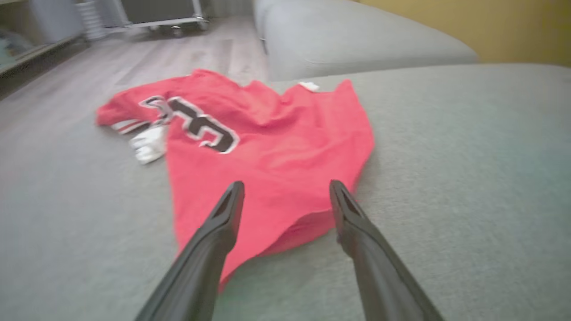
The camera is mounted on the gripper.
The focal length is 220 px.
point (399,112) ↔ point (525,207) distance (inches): 6.0
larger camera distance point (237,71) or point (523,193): point (237,71)
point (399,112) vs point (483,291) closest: point (483,291)
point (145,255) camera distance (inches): 6.1
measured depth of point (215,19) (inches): 107.7
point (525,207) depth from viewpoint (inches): 6.8
